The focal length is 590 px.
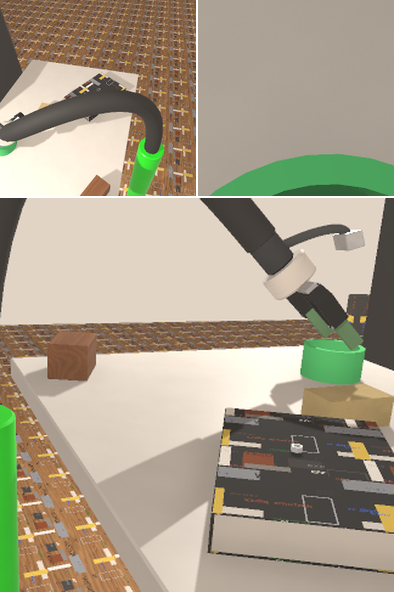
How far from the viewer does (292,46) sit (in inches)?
8.28

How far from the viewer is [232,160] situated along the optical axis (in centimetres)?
19.5

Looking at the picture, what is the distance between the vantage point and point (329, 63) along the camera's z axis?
0.681 feet

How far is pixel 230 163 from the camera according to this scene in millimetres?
195

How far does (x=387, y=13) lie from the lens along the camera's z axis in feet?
0.703

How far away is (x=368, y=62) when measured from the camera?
0.680 ft

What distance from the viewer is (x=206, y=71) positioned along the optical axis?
20.7cm

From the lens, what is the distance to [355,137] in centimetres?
19.7
